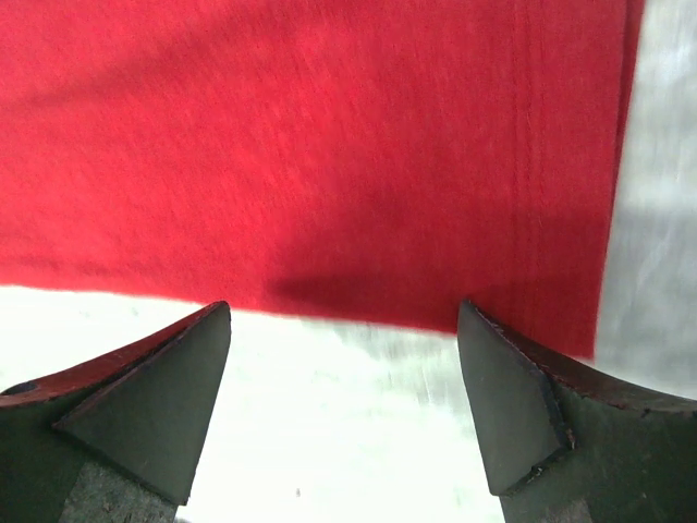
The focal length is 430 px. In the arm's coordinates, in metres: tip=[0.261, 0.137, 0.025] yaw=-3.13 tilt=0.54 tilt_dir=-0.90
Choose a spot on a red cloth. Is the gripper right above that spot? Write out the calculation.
Red cloth: at (378, 160)
Where the gripper would land: (357, 291)
Error right in the picture ≈ 0.007 m
Error up in the picture ≈ 0.050 m
Picture right, in the arm's axes = (cos(yaw), sin(yaw)) = (cos(-3.13), sin(-3.13)) = (-1.000, -0.012)
Picture up, in the arm's axes = (-sin(yaw), cos(yaw)) = (0.012, -1.000)
Move = error right · picture right + error up · picture up = 0.007 · (-1.000, -0.012) + 0.050 · (0.012, -1.000) = (-0.006, -0.050) m
Goal = tip + move = (0.261, 0.137) + (-0.006, -0.050) = (0.255, 0.087) m
Length of the move = √((-0.006)² + (-0.050)²) = 0.050 m
Lined up (within 0.02 m)? 0.050 ≥ 0.02, so no
